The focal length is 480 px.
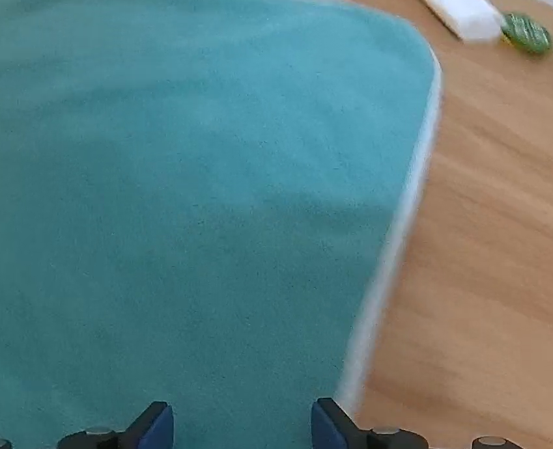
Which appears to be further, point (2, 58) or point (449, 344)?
point (2, 58)

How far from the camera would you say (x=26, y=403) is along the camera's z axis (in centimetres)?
14.6

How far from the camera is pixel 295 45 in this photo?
9.88 inches

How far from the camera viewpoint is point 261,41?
25.1cm

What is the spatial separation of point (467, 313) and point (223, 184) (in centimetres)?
11.7

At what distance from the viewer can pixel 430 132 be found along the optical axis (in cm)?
22.5

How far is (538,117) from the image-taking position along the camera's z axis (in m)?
0.260

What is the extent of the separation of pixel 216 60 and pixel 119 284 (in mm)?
134

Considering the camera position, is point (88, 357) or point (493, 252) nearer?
point (88, 357)

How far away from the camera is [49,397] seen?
0.148 m

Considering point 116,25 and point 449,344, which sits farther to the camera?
point 116,25

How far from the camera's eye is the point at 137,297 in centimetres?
16.6

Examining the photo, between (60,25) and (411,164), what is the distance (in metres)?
0.228

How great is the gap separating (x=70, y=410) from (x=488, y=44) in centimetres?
32.6

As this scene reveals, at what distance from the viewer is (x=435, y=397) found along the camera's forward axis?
0.563 feet

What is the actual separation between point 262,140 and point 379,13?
0.136 meters

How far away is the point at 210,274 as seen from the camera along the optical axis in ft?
0.557

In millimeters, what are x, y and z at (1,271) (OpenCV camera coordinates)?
(-112, 16, 171)

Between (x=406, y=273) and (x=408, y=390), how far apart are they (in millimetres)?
50

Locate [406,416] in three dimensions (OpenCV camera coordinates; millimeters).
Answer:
(51, 71, 167)

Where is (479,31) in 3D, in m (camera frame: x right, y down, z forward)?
(0.138, -0.136, 0.286)
